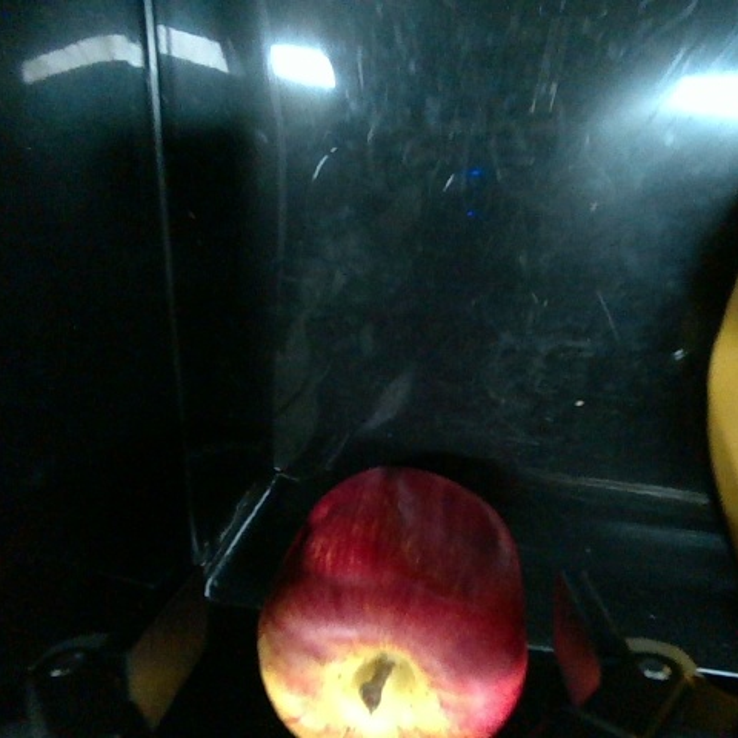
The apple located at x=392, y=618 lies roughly 0.037 metres from the fingertips.
